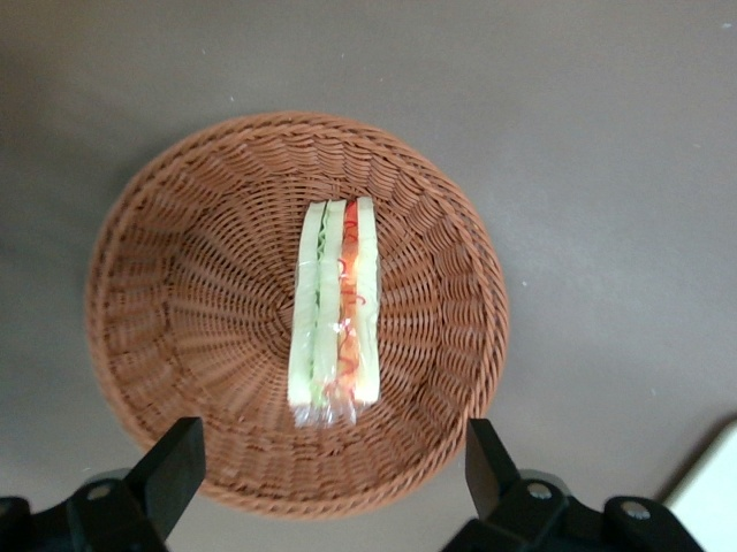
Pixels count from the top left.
Input: dist point 146,137 to point 207,374 in centimetres?
Output: The distance is about 18.8 centimetres.
Input: I need to know if point 608,489 is closer than 20 centimetres to the camera. Answer yes or no.
Output: No.
Input: I want to know how far point 638,307 is from the camera. Use centimetres.
Output: It's about 36.1 centimetres away.
Input: Give me the depth of point 108,30. Use centimetres.
Output: The camera is 32.1 centimetres from point 108,30.
